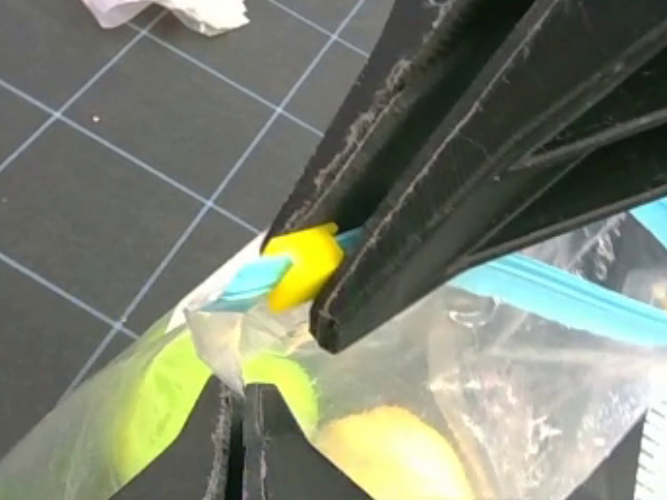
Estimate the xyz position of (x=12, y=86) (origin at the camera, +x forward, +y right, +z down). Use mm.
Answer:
(457, -197, -101)

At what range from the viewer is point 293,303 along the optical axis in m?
0.120

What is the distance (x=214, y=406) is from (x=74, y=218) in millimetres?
325

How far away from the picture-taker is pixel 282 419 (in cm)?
11.4

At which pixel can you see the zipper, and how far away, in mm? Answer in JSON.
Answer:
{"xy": [607, 309], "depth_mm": 151}

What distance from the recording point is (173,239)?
1.425 feet

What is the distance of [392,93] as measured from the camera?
0.367 ft

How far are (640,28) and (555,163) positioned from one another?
1.13 inches

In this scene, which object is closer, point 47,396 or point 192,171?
point 47,396

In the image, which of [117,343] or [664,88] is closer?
[664,88]

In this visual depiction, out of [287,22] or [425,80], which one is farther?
[287,22]

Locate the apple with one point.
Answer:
[146, 407]

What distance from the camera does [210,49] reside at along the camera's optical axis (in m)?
0.538

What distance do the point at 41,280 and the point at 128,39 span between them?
0.204m

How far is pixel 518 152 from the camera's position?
0.348 feet

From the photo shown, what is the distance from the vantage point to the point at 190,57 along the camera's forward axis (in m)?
0.528

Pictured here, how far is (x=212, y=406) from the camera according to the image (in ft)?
0.397

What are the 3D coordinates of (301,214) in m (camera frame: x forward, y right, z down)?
(0.119, -0.005, -0.005)

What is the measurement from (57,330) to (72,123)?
14.5 cm
